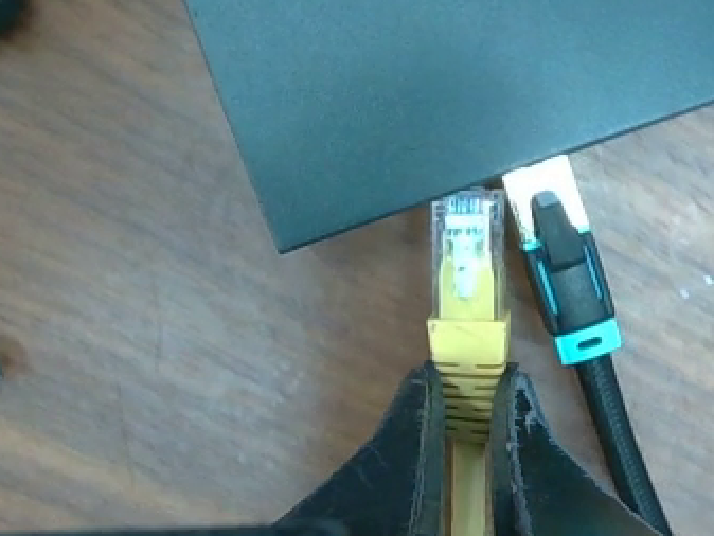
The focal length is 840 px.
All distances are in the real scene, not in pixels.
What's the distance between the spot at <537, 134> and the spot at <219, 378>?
Going straight from the spot at <537, 134> to the spot at <219, 378> covers 7.6 centimeters.
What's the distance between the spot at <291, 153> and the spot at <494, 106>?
Going straight from the spot at <291, 153> to the spot at <494, 106> covers 3.1 centimeters.
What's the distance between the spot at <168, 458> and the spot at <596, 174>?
Going straight from the spot at <168, 458> to the spot at <596, 174> covers 9.7 centimeters.
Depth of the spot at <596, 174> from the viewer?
Looking through the camera, the spot at <596, 174> is about 15.1 centimeters away.
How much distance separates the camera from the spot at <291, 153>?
The spot at <291, 153> is at a depth of 12.8 centimeters.
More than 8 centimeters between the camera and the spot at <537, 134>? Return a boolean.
true
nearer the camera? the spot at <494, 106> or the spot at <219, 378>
From the camera's viewpoint, the closer of the spot at <494, 106> and the spot at <219, 378> is the spot at <494, 106>.
